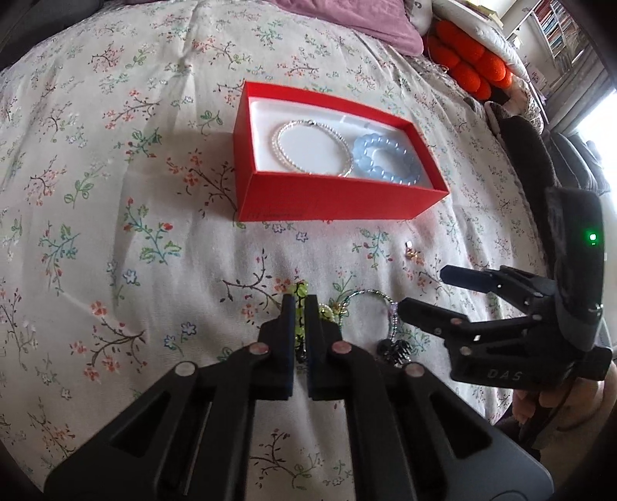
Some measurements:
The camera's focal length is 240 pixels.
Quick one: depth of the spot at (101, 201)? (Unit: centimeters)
It's 12.3 cm away.

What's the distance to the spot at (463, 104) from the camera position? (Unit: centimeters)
Roughly 39.3 cm.

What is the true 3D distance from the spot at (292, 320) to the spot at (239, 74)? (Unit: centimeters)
25.8 cm

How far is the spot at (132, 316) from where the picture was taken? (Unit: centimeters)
Somewhere near 11.1 cm.

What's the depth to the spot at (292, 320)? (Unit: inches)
That's 3.8 in.

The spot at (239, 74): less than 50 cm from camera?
Yes

